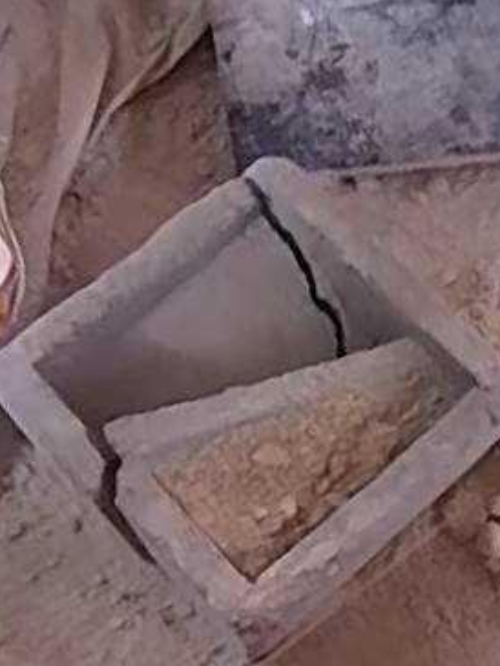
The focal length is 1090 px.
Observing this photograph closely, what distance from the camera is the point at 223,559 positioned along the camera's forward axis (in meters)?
0.521

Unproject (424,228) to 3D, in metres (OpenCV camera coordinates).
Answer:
(0.111, -0.066, 0.688)

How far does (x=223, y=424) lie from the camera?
548mm

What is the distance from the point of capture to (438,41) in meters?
0.689

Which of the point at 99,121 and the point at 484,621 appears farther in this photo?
the point at 99,121

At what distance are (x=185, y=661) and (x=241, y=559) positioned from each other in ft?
0.320

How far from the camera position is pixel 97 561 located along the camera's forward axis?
0.621 meters

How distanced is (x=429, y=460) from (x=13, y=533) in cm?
25.2

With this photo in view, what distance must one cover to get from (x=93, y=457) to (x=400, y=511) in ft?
0.513

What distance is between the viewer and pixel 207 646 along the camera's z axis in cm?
59.5

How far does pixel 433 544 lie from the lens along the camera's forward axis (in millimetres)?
610

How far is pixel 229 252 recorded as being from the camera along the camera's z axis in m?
0.602

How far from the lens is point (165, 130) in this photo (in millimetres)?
729

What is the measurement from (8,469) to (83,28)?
0.300 m

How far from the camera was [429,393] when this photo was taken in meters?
0.561

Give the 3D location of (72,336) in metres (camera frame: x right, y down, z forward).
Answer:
(-0.091, 0.003, 0.576)

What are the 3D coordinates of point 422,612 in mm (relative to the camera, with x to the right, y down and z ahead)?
(96, 156, 595)

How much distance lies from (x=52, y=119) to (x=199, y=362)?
21.7 centimetres

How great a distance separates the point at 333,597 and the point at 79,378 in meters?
0.183
